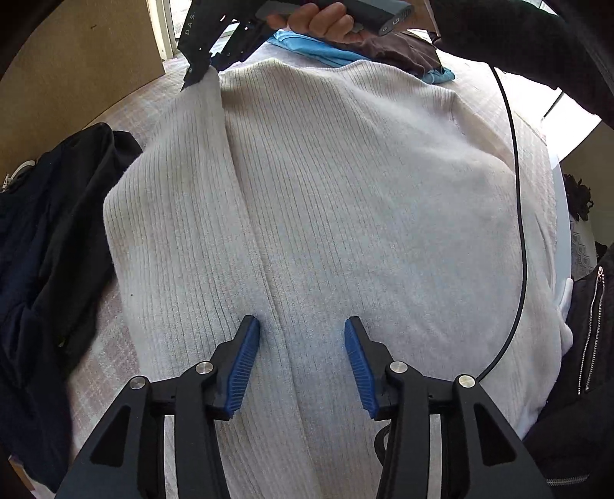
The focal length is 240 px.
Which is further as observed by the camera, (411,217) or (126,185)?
(411,217)

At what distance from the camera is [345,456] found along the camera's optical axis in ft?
0.333

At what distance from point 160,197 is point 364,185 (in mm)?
142

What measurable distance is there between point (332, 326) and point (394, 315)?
0.040 metres

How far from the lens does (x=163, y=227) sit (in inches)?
4.86

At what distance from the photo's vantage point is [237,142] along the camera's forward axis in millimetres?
155

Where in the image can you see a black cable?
[518,215]

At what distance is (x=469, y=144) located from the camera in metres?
0.217

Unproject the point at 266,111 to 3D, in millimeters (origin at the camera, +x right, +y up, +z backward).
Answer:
(-32, 124, -168)

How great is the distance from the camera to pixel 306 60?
274 millimetres

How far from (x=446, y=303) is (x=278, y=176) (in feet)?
0.483

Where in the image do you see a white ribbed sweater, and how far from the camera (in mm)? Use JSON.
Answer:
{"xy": [345, 200], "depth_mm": 159}

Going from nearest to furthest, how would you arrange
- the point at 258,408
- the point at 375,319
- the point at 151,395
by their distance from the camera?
the point at 151,395 < the point at 258,408 < the point at 375,319

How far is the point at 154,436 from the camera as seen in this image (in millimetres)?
49

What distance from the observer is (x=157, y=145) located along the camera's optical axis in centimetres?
13.2

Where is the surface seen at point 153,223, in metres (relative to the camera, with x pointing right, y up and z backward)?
(-0.093, 0.022, -0.123)

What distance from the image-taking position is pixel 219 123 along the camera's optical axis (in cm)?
14.2

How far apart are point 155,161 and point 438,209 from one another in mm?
218

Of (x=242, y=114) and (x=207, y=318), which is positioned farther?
(x=242, y=114)
